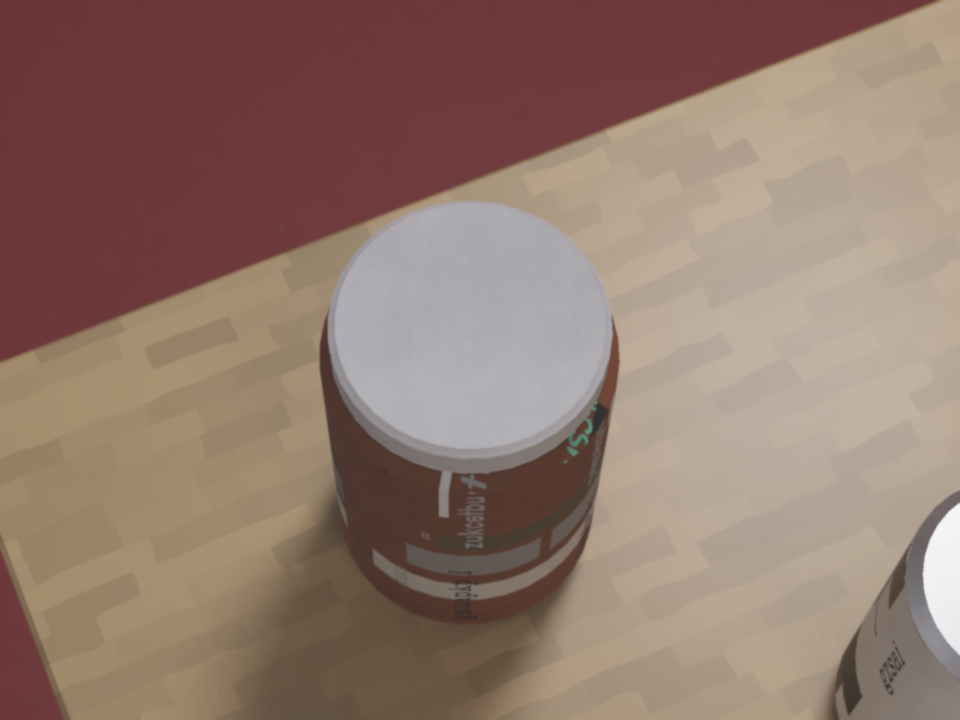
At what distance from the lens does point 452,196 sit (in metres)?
0.748

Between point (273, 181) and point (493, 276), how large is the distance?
3.764 feet

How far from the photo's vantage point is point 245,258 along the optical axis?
1.669 metres

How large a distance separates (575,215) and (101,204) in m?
1.006

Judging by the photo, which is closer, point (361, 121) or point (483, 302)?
point (483, 302)

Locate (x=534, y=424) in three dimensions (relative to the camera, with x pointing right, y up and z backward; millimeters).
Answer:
(15, -17, -553)

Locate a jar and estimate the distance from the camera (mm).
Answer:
(468,408), 555 mm

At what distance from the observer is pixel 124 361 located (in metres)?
0.719

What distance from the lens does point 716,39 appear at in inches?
69.36

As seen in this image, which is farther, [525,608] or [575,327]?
[525,608]

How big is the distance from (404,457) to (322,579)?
13.7 cm

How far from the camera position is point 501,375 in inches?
22.00

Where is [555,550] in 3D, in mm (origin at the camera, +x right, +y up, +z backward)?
(23, -59, -639)

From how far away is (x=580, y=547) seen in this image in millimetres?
673

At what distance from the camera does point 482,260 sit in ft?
1.881

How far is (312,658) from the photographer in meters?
0.676

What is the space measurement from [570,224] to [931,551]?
0.224 m

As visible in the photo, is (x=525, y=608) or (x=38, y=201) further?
(x=38, y=201)
